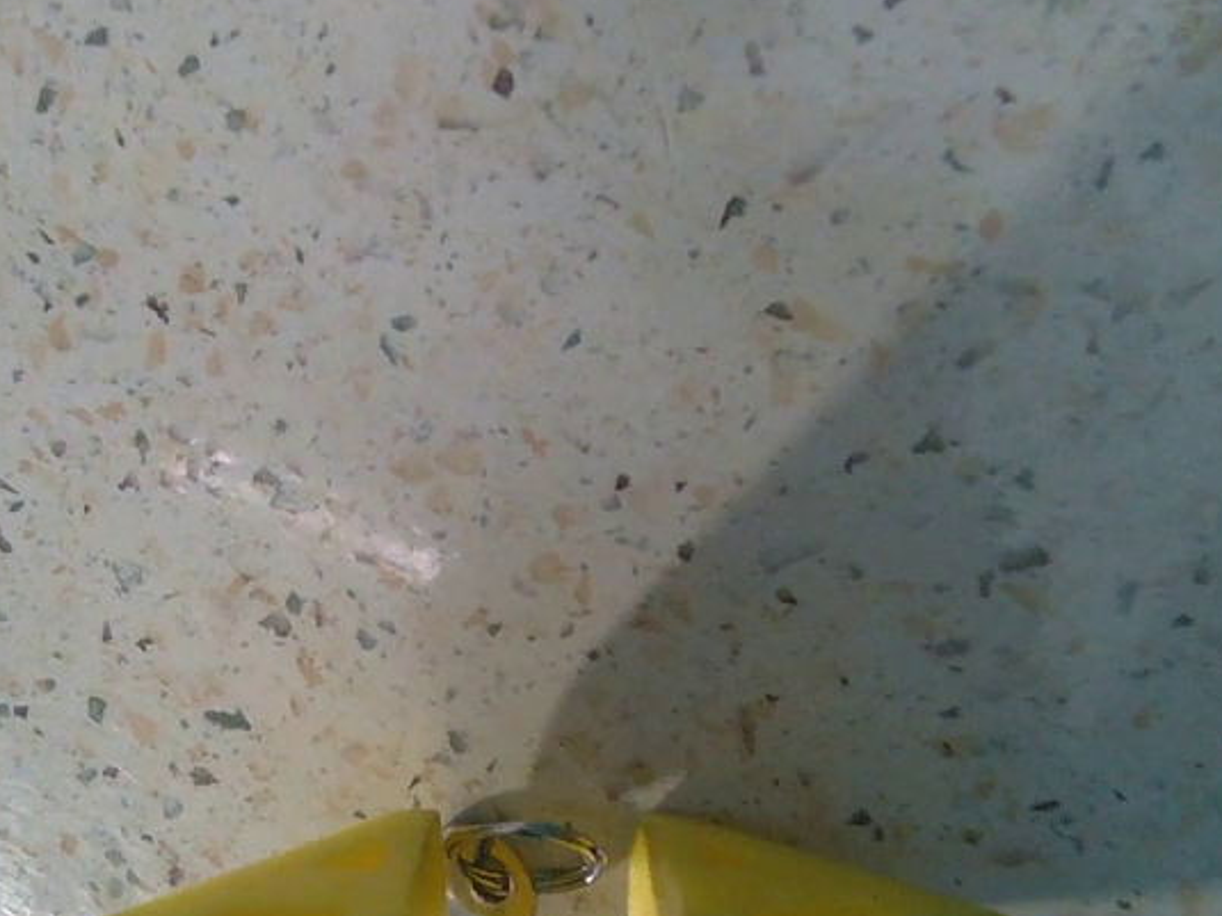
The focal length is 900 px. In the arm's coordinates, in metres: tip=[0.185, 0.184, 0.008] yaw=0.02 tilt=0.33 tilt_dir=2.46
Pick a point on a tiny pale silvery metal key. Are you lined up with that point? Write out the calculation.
Tiny pale silvery metal key: at (483, 896)
Where the gripper would land: (542, 845)
Offset right in the picture ≈ -0.006 m
Offset up in the picture ≈ -0.005 m
Picture right, in the arm's axes = (cos(yaw), sin(yaw)) = (cos(0.02), sin(0.02)) = (1.000, 0.020)
Picture up, in the arm's axes = (-sin(yaw), cos(yaw)) = (-0.020, 1.000)
Move = offset right × picture right + offset up × picture up = -0.006 × (1.000, 0.020) + (-0.005) × (-0.020, 1.000) = (-0.006, -0.005) m
Target = tip + move = (0.185, 0.184) + (-0.006, -0.005) = (0.179, 0.179) m
Distance to move = √((-0.006)² + (-0.005)²) = 0.008 m
Lined up (within 0.02 m)? 0.008 < 0.02, so yes
